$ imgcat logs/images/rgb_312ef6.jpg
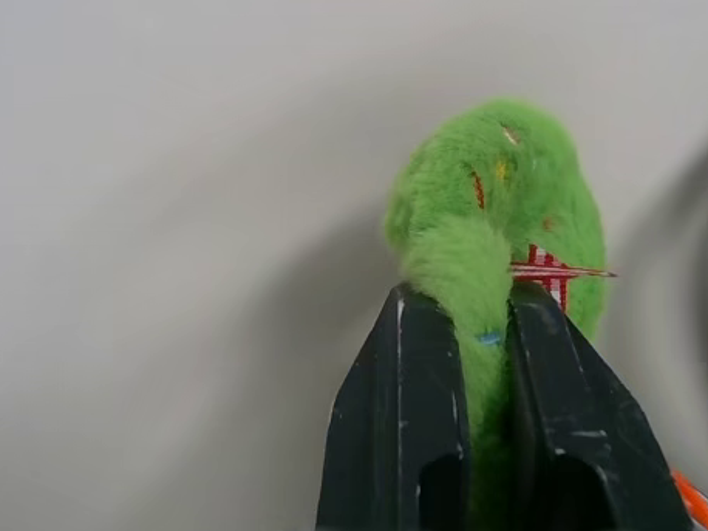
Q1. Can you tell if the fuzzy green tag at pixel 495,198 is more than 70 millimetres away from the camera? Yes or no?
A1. yes

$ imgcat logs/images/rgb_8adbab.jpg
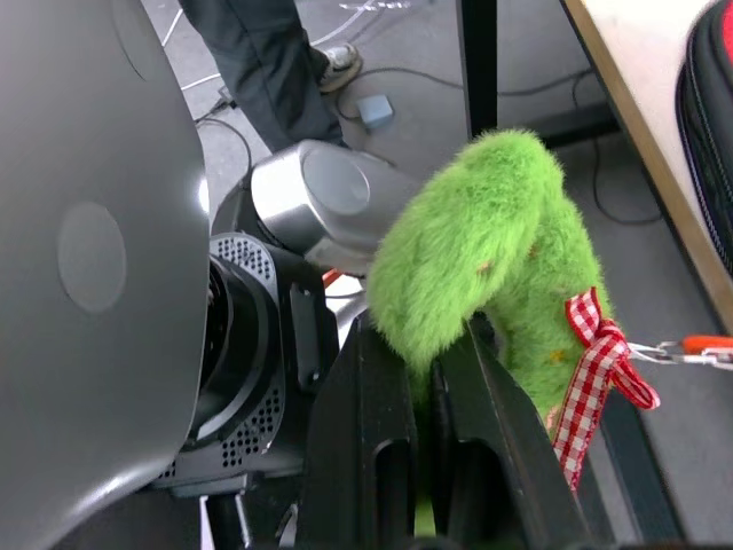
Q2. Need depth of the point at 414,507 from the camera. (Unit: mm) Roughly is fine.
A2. 64

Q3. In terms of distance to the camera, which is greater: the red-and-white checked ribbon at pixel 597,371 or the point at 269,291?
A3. point at 269,291

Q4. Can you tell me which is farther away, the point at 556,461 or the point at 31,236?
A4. point at 31,236

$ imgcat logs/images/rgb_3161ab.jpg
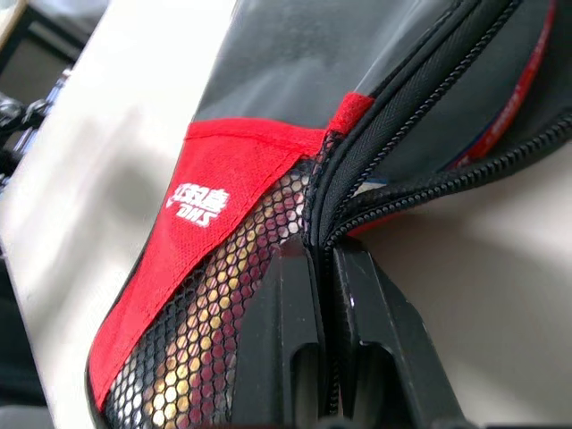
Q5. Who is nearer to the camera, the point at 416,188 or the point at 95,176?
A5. point at 416,188

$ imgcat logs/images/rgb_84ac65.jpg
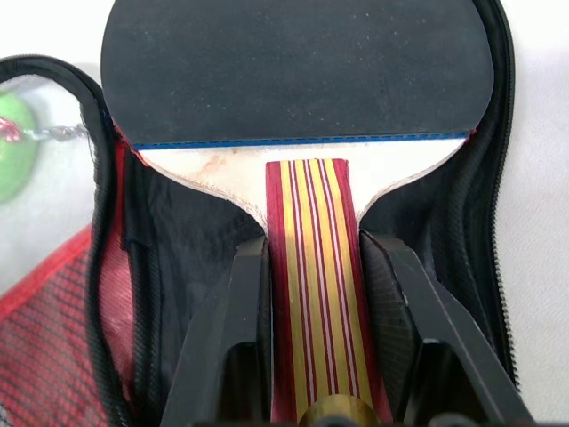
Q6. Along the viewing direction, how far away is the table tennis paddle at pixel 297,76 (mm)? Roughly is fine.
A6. 123

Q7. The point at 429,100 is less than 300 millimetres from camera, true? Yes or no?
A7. yes

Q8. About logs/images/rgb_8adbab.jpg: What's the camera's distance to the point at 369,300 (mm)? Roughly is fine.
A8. 78

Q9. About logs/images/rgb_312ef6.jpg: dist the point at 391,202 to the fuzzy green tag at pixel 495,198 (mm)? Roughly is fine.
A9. 17

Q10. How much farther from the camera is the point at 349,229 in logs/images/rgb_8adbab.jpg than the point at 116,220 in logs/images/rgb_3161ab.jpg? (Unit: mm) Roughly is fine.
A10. 61

